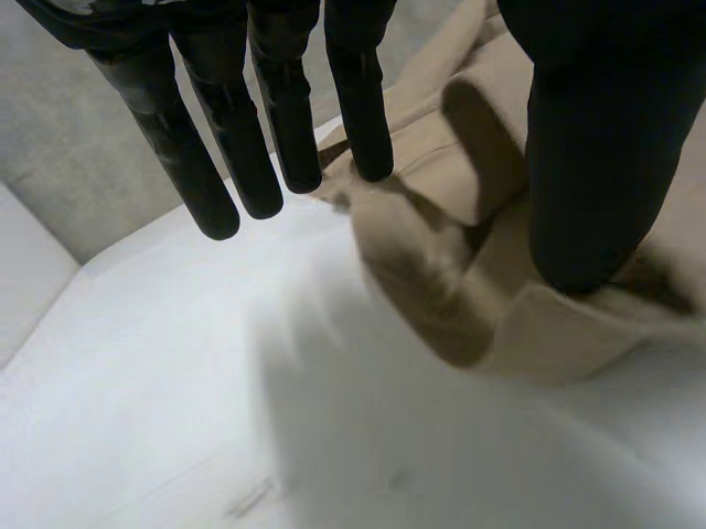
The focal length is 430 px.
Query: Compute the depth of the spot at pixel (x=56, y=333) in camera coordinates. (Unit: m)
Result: ~0.40 metres
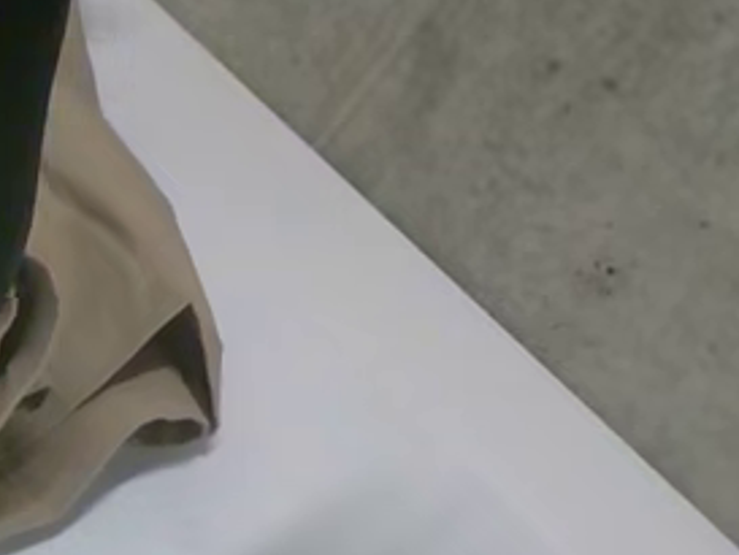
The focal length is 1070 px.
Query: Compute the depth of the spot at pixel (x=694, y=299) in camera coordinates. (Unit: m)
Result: ~0.65 metres
